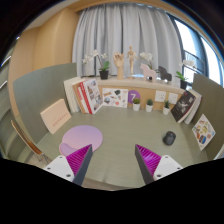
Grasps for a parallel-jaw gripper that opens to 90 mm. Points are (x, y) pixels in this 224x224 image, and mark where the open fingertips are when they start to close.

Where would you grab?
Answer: [[163, 135], [175, 142]]

